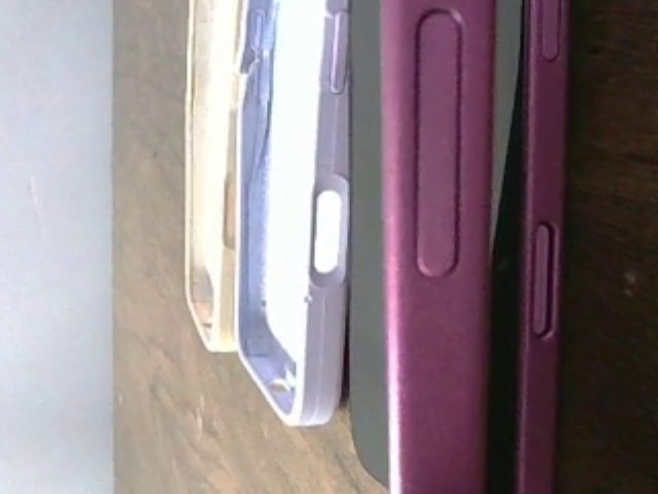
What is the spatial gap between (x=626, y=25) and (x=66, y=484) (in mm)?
810

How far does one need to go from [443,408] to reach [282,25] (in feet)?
0.646

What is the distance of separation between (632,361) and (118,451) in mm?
683

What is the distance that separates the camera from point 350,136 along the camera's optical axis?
0.192 m

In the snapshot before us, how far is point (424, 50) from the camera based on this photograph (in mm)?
61

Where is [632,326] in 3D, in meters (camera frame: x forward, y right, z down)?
(0.107, 0.042, 0.011)

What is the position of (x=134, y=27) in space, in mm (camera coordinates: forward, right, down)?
(556, -123, -141)

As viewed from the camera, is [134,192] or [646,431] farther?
[134,192]

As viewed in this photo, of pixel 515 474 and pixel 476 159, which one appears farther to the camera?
pixel 515 474

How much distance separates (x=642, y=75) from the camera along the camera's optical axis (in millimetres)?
106

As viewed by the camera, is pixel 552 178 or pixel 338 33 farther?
pixel 338 33

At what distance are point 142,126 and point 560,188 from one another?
0.444 metres

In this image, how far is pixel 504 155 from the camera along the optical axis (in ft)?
0.372

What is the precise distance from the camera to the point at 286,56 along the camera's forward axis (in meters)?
0.241

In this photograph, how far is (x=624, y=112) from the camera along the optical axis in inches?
4.29

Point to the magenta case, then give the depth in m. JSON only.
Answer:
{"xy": [430, 233], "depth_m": 0.063}

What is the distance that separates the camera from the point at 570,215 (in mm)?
120

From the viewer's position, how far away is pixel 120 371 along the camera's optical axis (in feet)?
2.276
